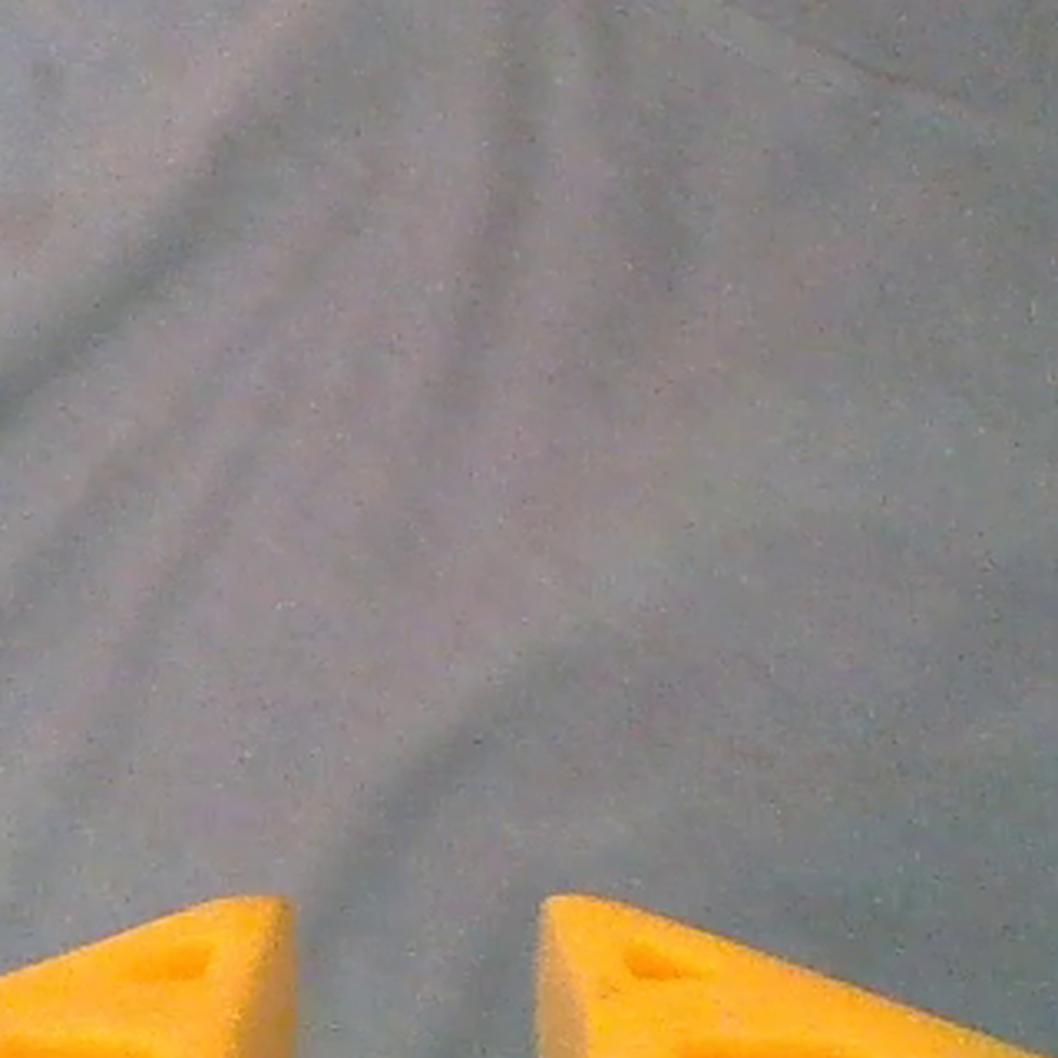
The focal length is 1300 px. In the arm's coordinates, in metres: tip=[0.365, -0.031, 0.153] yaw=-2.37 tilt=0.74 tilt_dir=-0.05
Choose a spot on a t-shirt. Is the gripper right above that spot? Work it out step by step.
T-shirt: at (421, 355)
Spot straight below the gripper: (866, 728)
Offset right in the image ≈ -0.083 m
Offset up in the image ≈ 0.068 m
Image right, in the arm's axes = (cos(yaw), sin(yaw)) = (cos(-2.37), sin(-2.37)) = (-0.717, -0.697)
Image up, in the arm's axes = (-sin(yaw), cos(yaw)) = (0.697, -0.717)
Move = offset right × image right + offset up × image up = -0.083 × (-0.717, -0.697) + 0.068 × (0.697, -0.717) = (0.107, 0.009) m
New position = tip + move = (0.365, -0.031) + (0.107, 0.009) = (0.472, -0.022) m
Distance to move = √(0.107² + 0.009²) = 0.107 m
Lined up (within 0.02 m)? 0.107 ≥ 0.02, so no
